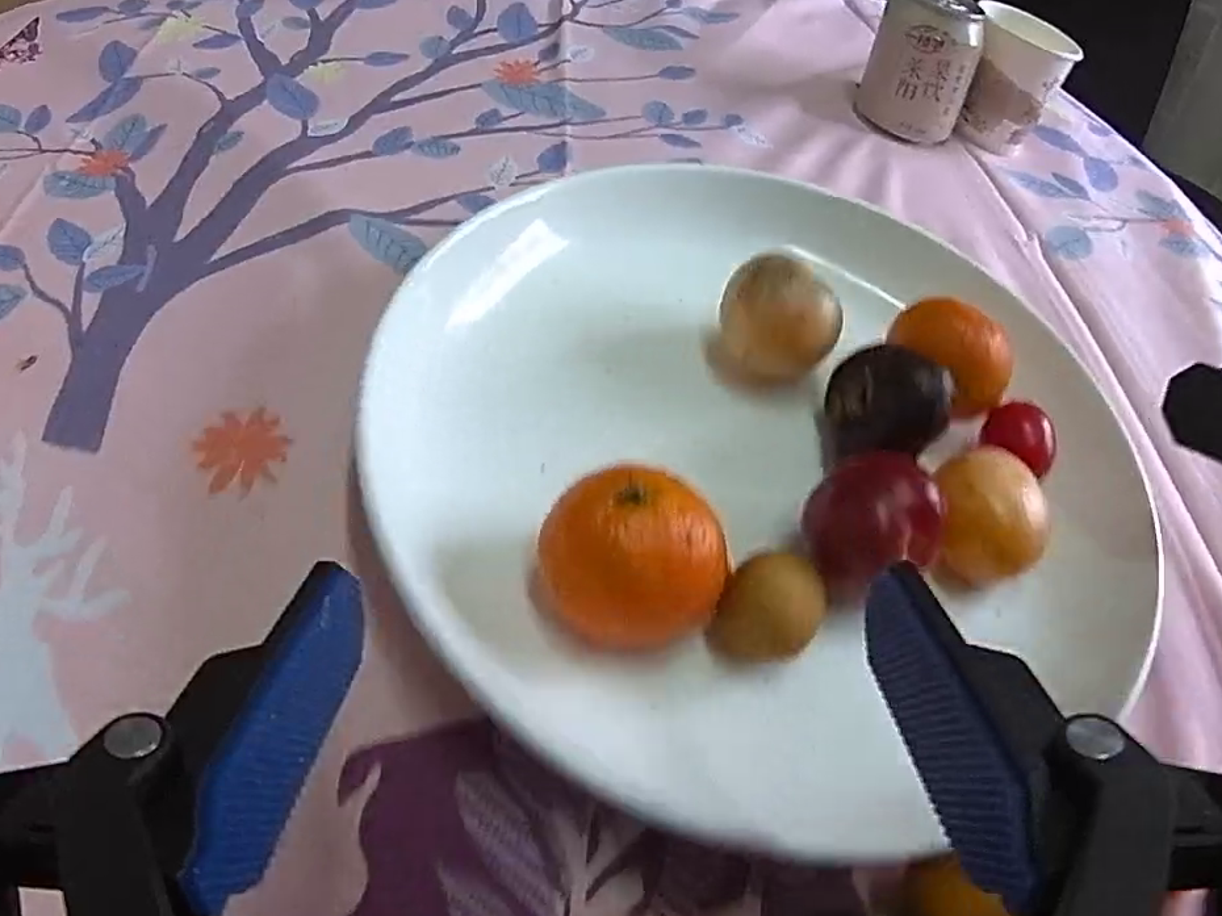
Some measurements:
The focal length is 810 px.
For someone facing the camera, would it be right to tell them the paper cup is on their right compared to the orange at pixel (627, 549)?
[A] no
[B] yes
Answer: [A]
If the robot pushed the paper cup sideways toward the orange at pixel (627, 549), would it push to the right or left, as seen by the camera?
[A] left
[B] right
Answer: [A]
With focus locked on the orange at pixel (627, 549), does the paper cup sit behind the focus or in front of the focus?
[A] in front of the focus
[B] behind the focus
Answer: [B]
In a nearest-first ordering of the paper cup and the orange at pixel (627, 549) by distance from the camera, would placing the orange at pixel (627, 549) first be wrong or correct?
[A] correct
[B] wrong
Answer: [A]
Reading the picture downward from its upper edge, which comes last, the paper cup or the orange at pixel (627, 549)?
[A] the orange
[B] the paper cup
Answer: [A]
